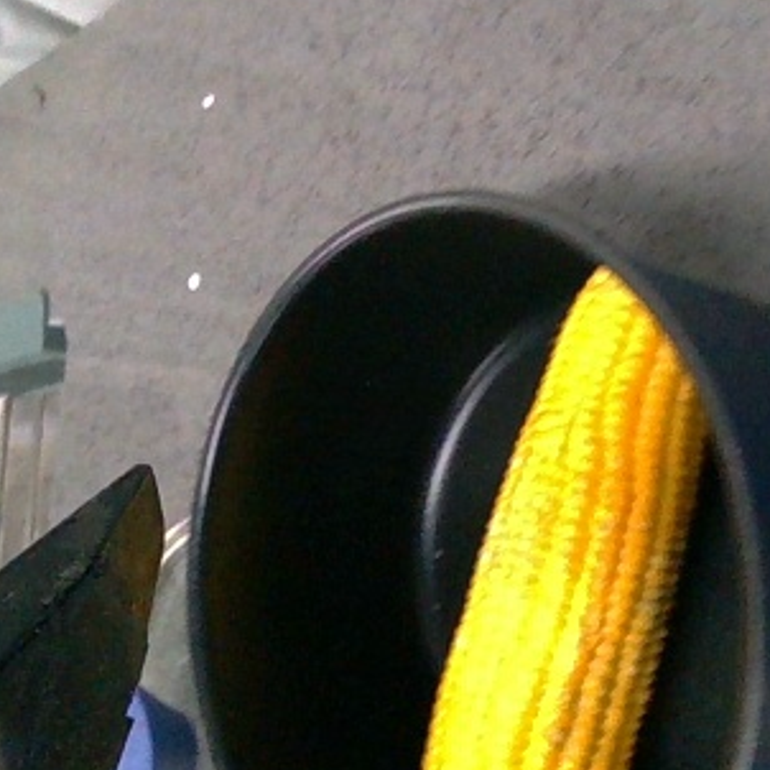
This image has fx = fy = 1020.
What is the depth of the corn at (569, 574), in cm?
24.7
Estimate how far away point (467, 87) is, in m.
0.365
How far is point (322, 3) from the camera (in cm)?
44.1
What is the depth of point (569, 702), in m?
0.233
